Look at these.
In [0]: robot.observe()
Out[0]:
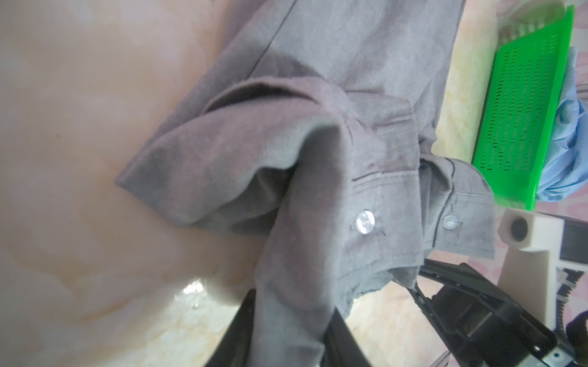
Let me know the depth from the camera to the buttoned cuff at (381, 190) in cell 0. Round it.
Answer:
5 inches
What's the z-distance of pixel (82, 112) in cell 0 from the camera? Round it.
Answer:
3 inches
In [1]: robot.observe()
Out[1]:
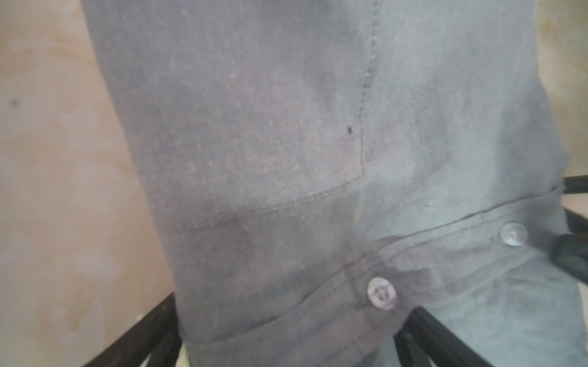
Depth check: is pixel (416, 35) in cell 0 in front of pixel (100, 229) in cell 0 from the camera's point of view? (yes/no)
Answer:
no
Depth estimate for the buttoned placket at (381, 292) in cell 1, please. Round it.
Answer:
3 inches
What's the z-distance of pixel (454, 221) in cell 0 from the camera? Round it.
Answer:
6 inches
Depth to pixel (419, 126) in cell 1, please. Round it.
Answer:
3 inches
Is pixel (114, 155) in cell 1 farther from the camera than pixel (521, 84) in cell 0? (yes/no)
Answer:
no
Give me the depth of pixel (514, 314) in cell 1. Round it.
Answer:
4 inches
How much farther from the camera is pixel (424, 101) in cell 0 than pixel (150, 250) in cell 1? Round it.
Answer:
4 inches
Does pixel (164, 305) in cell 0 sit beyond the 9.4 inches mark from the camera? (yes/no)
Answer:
no
